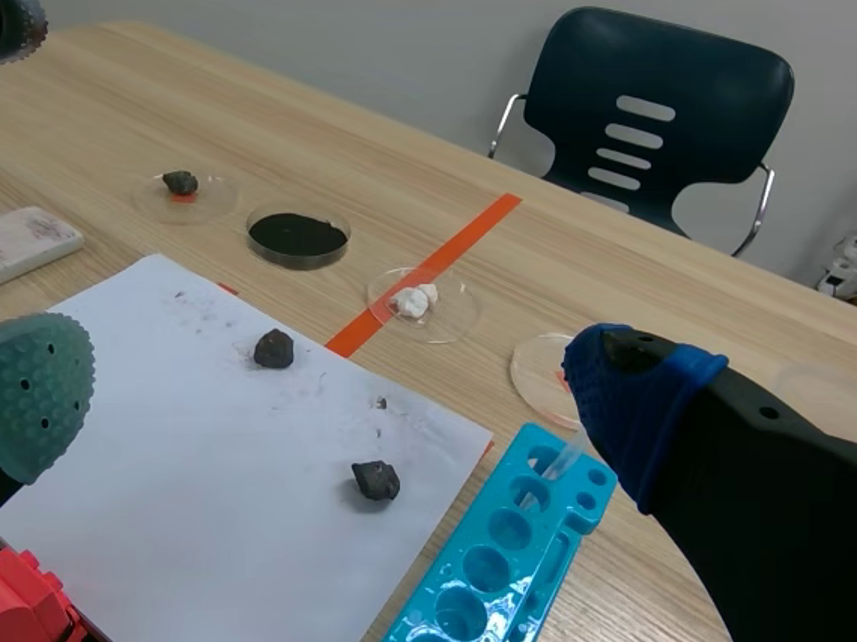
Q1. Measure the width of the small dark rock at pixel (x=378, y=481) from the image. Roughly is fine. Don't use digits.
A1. two centimetres

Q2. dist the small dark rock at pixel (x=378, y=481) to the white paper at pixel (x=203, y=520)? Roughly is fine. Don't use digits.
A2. nine centimetres

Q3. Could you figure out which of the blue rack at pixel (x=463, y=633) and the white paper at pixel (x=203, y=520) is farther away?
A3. the white paper

